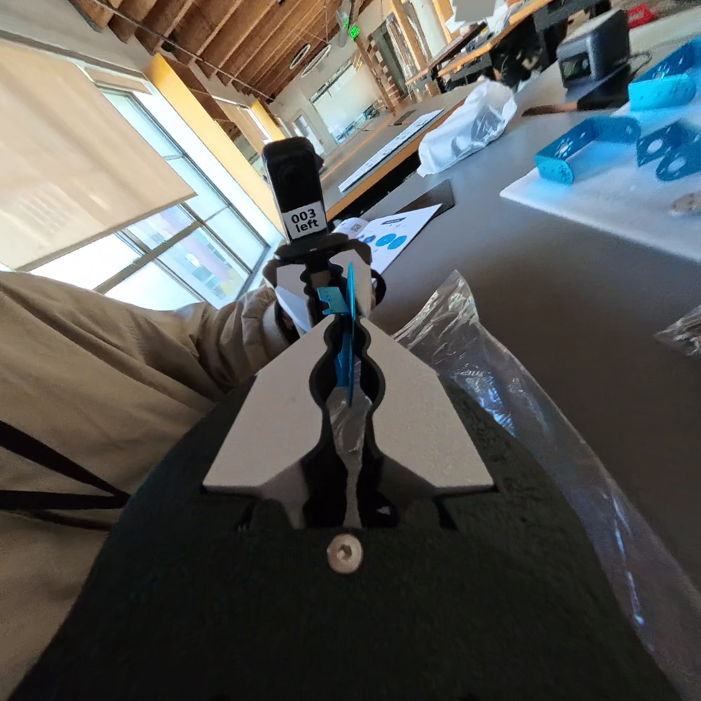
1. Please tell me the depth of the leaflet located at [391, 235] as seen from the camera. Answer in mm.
510 millimetres
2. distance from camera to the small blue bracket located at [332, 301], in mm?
152 millimetres
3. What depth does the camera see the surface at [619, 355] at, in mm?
166 millimetres
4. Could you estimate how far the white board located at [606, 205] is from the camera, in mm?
241 millimetres
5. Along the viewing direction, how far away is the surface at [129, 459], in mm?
302 millimetres
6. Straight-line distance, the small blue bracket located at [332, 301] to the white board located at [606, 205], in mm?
255 millimetres
